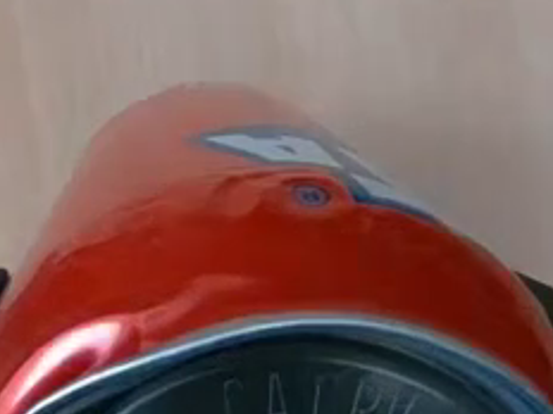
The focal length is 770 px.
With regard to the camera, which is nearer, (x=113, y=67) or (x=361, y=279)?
(x=361, y=279)

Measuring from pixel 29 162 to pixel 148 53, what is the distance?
1.65 inches

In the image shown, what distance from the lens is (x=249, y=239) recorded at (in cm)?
6.2

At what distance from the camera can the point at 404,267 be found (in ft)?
0.207

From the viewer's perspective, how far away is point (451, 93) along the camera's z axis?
0.194m

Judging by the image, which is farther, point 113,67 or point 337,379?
point 113,67

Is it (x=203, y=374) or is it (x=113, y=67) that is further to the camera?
(x=113, y=67)

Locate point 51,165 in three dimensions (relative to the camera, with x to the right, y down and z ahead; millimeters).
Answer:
(-58, -11, 194)

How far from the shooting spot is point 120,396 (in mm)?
57

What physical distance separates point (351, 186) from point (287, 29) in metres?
0.127

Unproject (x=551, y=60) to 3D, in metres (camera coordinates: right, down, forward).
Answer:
(0.065, -0.035, 0.193)

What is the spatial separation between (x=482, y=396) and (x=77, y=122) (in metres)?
0.151

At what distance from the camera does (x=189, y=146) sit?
0.290 feet

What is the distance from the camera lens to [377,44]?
0.630ft

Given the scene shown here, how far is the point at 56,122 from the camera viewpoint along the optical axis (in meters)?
0.193

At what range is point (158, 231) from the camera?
6.4 cm

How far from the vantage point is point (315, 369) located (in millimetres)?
59

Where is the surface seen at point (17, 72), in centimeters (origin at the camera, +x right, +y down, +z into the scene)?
(-6.7, -3.5, 19.1)

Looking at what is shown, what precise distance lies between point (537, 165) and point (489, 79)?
0.93 inches

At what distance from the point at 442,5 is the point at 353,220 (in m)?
0.139

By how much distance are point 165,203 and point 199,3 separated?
0.435 ft
